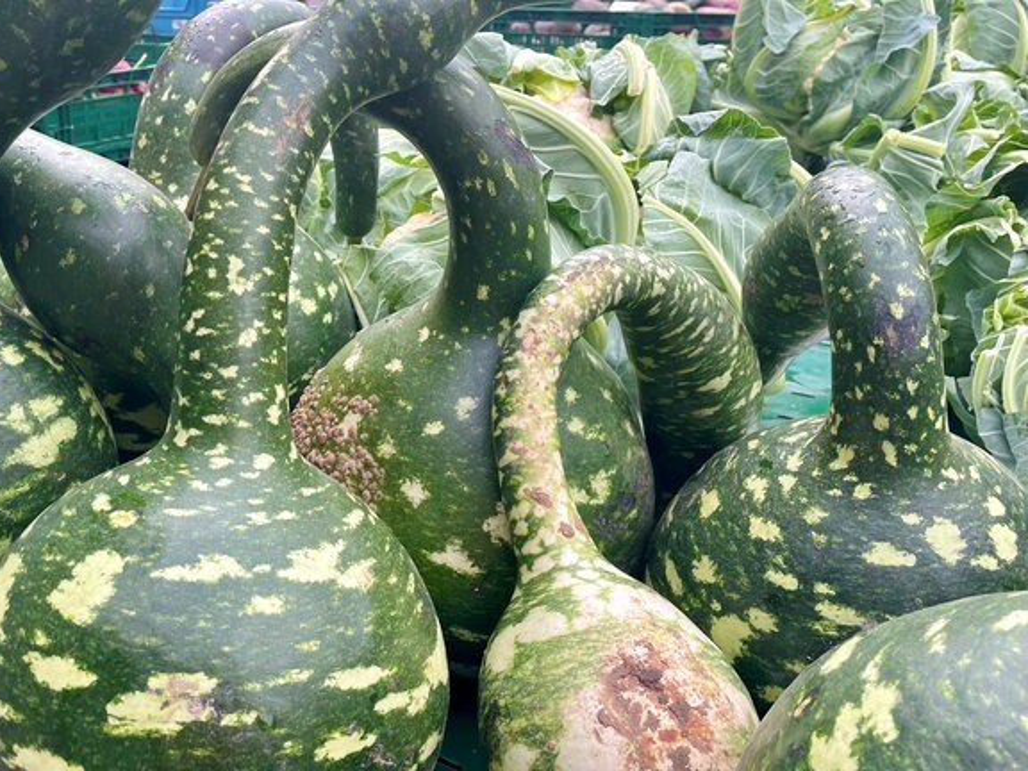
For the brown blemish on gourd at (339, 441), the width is 1.8 inches.
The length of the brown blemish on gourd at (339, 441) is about 2.7 inches.
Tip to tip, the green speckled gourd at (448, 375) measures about 11.7 inches.
